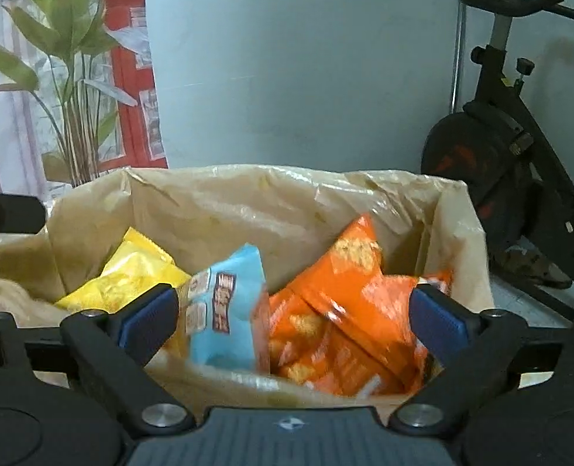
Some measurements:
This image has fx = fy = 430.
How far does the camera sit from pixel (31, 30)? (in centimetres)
54.2cm

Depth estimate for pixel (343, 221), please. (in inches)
12.7in

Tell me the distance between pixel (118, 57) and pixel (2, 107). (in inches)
10.3in

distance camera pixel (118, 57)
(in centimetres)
71.9cm

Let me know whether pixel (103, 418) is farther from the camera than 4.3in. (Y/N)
N

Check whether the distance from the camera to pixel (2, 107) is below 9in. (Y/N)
N

